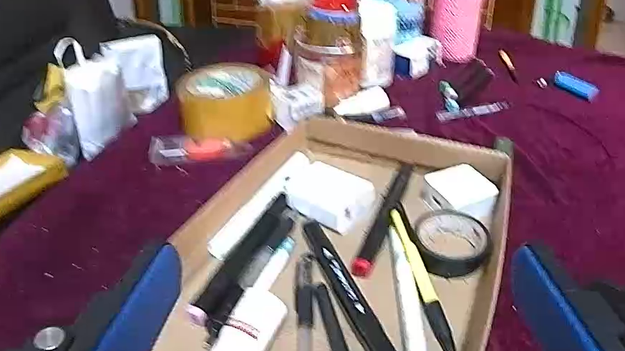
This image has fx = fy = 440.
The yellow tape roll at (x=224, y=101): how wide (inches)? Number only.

4.0

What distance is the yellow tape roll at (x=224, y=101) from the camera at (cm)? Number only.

45.1

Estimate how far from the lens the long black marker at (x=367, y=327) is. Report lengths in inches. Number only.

9.6

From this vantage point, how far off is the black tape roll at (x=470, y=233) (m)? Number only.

0.324

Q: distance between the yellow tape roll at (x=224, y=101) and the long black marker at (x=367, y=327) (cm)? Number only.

28.9

